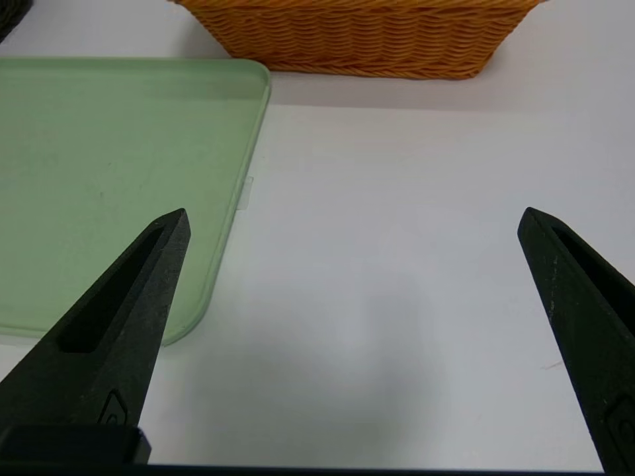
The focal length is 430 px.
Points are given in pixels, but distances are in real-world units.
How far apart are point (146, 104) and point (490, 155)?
0.286 m

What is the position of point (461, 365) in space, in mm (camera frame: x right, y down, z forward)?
(76, 67, 227)

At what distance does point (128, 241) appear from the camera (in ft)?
0.940

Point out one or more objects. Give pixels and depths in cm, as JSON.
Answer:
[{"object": "orange basket", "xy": [358, 39], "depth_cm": 34.1}]

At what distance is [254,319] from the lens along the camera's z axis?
24.9cm

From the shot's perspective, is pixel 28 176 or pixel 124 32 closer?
pixel 28 176

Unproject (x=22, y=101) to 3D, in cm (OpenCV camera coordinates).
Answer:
(-26.7, -12.3, 38.7)

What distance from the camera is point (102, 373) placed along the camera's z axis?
0.071 metres

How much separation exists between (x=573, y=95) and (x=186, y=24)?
1.243ft

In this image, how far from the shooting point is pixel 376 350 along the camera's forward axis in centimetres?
23.4

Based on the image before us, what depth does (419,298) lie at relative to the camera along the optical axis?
0.825 ft

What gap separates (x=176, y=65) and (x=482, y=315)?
0.335 metres

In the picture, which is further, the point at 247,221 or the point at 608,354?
the point at 247,221

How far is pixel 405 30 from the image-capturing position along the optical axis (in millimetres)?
323

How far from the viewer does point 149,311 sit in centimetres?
9.3

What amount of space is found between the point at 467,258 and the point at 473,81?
184 mm

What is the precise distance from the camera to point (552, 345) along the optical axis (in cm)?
23.0

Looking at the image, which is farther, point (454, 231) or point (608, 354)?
point (454, 231)
